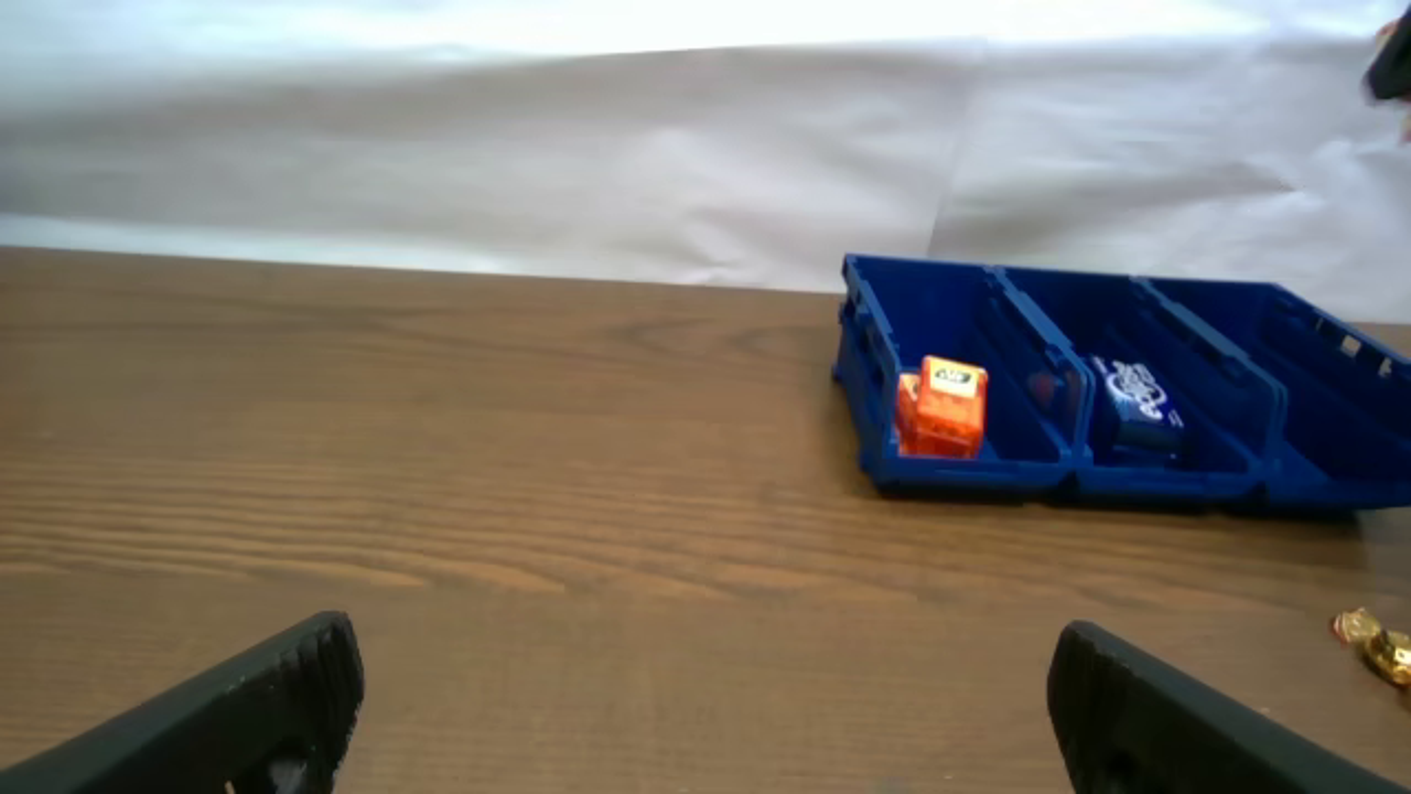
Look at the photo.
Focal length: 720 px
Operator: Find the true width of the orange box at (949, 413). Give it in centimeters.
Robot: 3.6 centimetres.
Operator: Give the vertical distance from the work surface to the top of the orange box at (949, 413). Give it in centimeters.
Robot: 5.6 centimetres.
